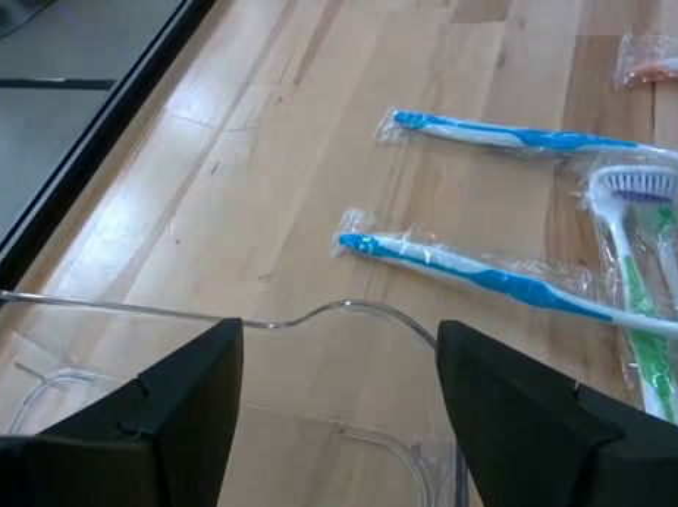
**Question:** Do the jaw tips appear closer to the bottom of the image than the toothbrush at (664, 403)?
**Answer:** No

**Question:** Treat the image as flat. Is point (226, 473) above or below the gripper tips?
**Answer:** Below

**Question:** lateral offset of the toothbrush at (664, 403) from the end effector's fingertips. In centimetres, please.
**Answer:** Right by 12.3 cm

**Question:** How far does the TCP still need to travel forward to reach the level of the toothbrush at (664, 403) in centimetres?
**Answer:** 4.7 cm

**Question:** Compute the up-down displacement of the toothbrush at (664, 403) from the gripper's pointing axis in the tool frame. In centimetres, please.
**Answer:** Down by 4.9 cm

